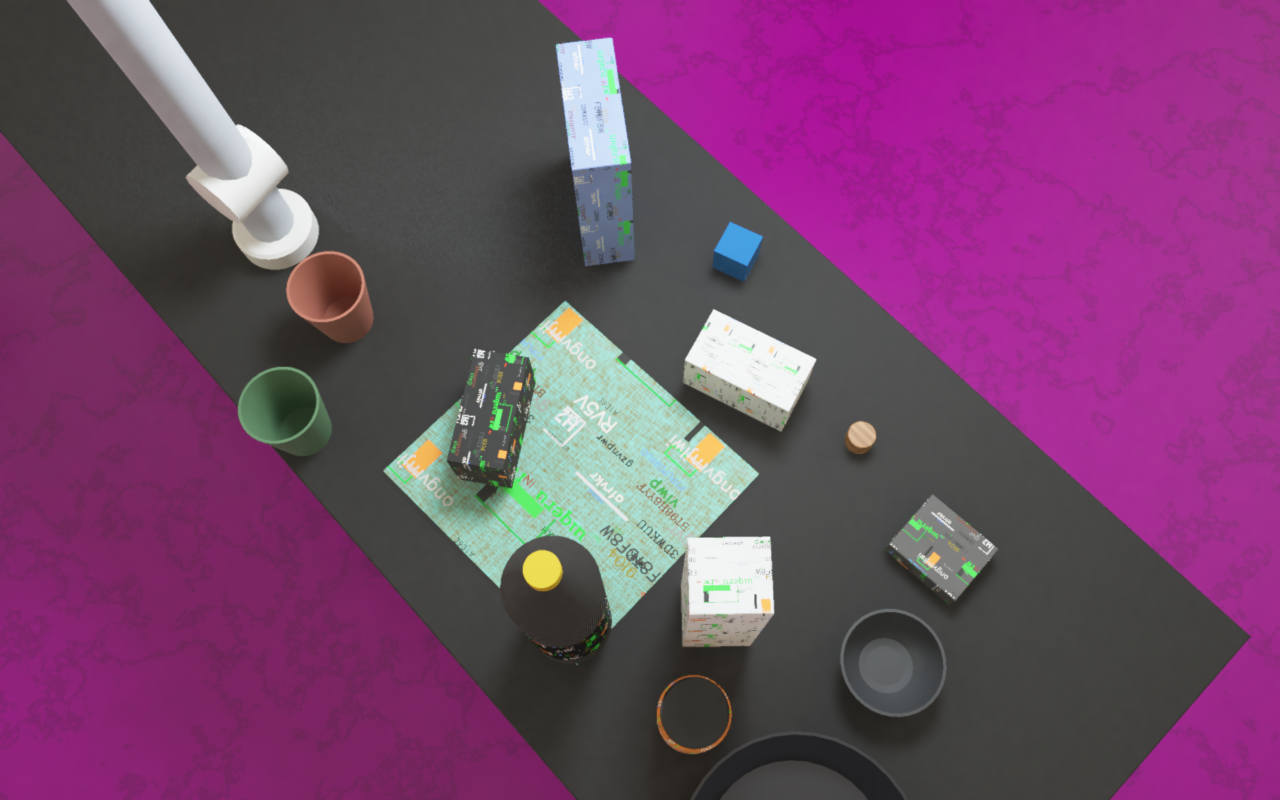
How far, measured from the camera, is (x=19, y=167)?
2080 mm

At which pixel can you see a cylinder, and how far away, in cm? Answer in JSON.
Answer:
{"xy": [860, 437], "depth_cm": 117.7}

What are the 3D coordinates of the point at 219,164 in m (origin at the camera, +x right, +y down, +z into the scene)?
(-0.435, -0.244, 1.101)

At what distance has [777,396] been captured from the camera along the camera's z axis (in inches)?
45.06

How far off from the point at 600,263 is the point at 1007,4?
1.367 metres

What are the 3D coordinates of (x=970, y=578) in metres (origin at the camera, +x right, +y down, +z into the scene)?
(0.348, 0.188, 1.121)

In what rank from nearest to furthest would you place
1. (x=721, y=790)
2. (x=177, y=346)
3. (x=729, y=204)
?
(x=721, y=790)
(x=729, y=204)
(x=177, y=346)

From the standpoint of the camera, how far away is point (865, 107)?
210.0cm

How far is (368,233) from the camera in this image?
51.06 inches

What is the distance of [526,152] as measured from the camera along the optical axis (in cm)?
133.2

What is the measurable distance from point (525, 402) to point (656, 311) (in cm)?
19.7

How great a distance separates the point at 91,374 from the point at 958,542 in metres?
1.570

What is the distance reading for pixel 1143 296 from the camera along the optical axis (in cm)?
195.8

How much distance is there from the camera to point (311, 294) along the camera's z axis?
4.008ft

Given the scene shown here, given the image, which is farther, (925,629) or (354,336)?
(354,336)

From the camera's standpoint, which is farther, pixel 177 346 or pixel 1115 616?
pixel 177 346

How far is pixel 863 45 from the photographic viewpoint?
2149mm

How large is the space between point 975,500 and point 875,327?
22.9 centimetres
